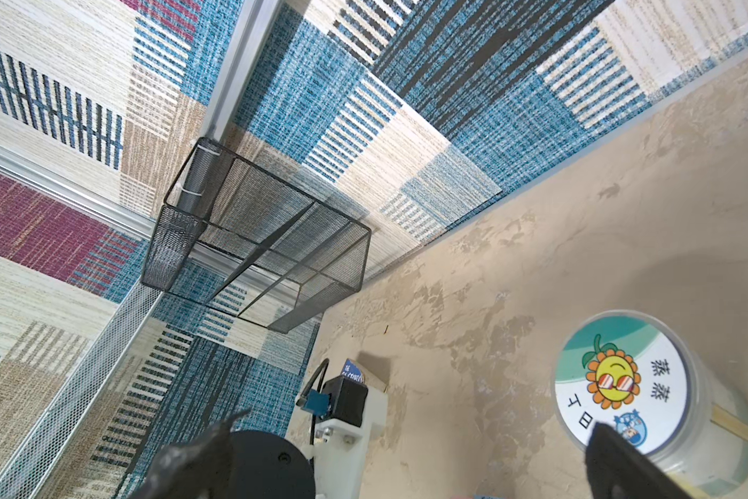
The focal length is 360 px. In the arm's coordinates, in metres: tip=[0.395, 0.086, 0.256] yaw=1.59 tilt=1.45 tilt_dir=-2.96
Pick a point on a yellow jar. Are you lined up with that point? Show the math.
Yellow jar: pixel (625, 389)
Going straight down, the gripper lands: below the picture
Offset right in the picture ≈ 0.008 m
Offset up in the picture ≈ 0.067 m
Picture right, in the arm's axes = (cos(yaw), sin(yaw)) = (cos(1.59), sin(1.59)) = (-0.019, 1.000)
Picture up, in the arm's axes = (-sin(yaw), cos(yaw)) = (-1.000, -0.019)
Move = offset right × picture right + offset up × picture up = 0.008 × (-0.019, 1.000) + 0.067 × (-1.000, -0.019) = (-0.067, 0.007) m
Goal = tip + move = (0.395, 0.086) + (-0.067, 0.007) = (0.328, 0.093) m
Length of the move = √((-0.067)² + 0.007²) = 0.067 m
Lined up (within 0.02 m)? 0.067 ≥ 0.02, so no
